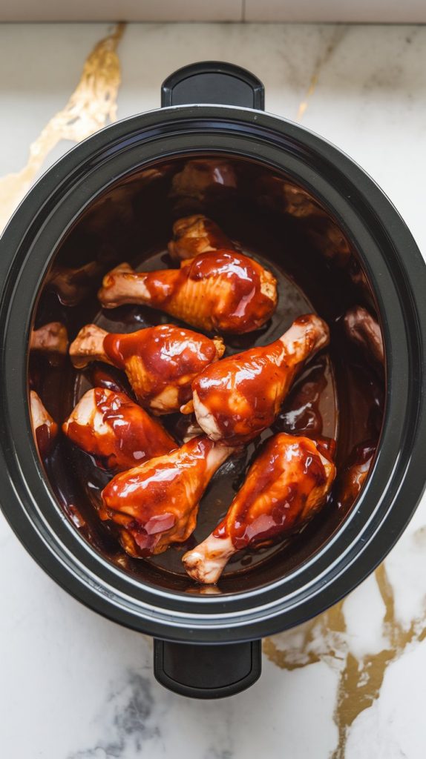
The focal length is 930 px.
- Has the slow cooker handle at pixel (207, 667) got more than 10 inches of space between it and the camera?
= yes
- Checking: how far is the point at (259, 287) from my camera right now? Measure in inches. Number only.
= 27.8
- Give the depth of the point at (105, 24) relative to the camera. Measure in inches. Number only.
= 30.7
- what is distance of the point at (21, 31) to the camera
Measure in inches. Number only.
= 30.8
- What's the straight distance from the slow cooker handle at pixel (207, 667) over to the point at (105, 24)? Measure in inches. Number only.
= 20.7
